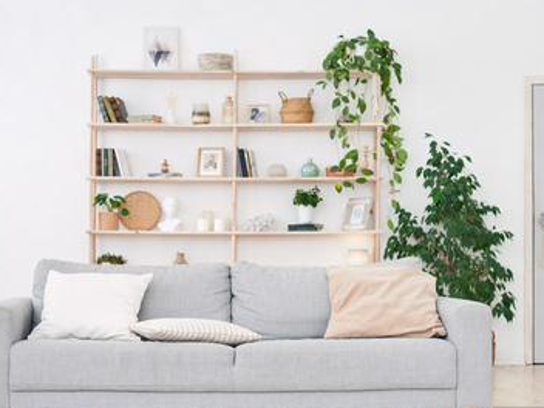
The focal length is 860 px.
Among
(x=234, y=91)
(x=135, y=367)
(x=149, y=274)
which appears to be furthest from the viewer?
(x=234, y=91)

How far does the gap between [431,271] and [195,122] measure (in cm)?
195

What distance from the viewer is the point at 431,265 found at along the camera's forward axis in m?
5.94

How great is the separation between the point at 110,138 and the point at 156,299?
241cm

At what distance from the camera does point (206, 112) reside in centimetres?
610

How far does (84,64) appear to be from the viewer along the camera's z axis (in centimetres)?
624

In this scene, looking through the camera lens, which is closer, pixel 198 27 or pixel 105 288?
pixel 105 288

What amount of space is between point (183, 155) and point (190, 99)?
16.2 inches

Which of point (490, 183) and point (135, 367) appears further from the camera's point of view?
point (490, 183)

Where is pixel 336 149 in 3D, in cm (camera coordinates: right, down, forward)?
(47, -40, 628)

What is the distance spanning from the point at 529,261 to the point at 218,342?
11.0 feet

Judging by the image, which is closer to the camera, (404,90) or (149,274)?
(149,274)

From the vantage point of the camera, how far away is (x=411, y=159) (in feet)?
20.7

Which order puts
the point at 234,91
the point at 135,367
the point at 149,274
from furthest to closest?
the point at 234,91
the point at 149,274
the point at 135,367

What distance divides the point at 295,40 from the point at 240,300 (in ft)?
8.87

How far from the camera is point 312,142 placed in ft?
20.6

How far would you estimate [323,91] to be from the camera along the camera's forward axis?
20.6ft

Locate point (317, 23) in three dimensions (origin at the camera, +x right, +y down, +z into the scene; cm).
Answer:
(33, -131, 631)

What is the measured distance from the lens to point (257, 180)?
6.01 m

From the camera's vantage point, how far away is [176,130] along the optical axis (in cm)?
626

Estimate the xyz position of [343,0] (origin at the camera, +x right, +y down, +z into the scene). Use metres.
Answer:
(0.52, -1.48, 6.34)

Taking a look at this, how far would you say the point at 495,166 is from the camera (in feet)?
20.9

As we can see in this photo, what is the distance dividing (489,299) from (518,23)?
206cm
